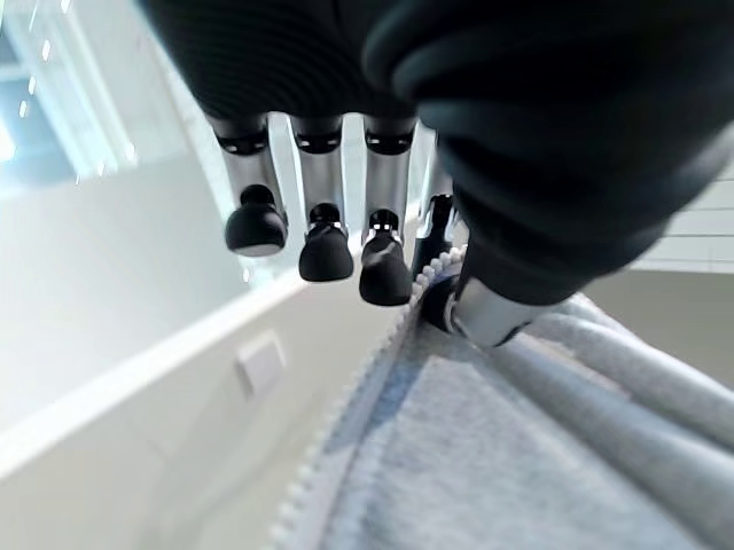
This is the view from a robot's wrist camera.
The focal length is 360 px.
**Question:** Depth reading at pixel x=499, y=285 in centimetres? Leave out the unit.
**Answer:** 8.3

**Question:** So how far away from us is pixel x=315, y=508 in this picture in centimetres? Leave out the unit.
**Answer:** 13.9

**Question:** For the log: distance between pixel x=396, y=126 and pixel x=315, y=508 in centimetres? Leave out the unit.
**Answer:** 14.0

